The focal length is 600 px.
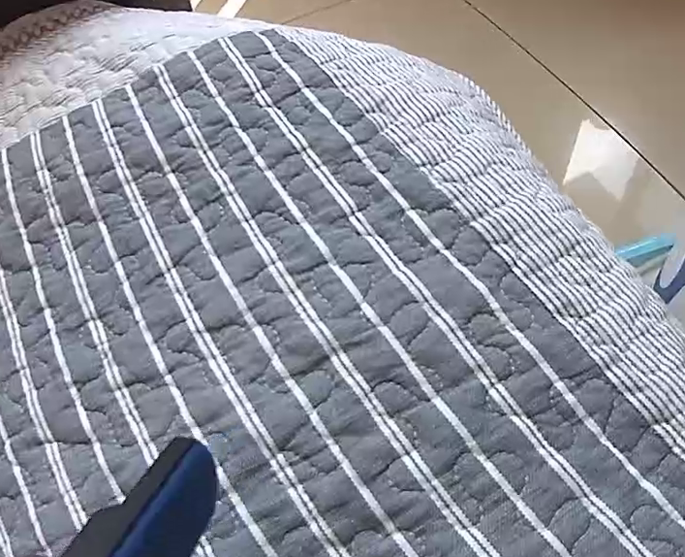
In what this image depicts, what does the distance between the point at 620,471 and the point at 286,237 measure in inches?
6.81

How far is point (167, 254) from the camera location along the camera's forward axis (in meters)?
0.272

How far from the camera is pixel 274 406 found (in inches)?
9.02

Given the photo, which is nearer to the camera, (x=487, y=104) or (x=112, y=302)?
(x=112, y=302)

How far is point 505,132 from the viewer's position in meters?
0.309

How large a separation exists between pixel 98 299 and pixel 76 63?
0.596 ft

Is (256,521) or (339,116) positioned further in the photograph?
(339,116)

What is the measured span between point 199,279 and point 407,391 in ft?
0.345

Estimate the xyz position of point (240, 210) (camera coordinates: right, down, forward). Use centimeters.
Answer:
(-4.9, -3.2, 27.8)

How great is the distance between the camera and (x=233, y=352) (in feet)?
0.800

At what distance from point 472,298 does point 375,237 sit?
52 mm

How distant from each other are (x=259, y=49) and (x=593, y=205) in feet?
1.372

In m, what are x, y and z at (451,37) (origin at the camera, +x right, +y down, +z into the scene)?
(0.141, -0.332, 0.765)

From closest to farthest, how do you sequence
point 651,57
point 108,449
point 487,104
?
1. point 108,449
2. point 487,104
3. point 651,57

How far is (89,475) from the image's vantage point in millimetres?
222

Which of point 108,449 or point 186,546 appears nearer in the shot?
point 186,546

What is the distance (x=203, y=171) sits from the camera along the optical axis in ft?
0.964

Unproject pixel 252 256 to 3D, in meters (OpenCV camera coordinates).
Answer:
(-0.041, -0.010, 0.265)

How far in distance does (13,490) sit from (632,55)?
0.846 m

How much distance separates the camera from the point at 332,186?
0.918ft

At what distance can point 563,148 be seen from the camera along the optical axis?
0.642 metres

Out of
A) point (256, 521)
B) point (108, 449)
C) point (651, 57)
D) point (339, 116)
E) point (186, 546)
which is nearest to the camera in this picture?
point (186, 546)

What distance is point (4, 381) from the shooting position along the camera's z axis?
0.815 ft
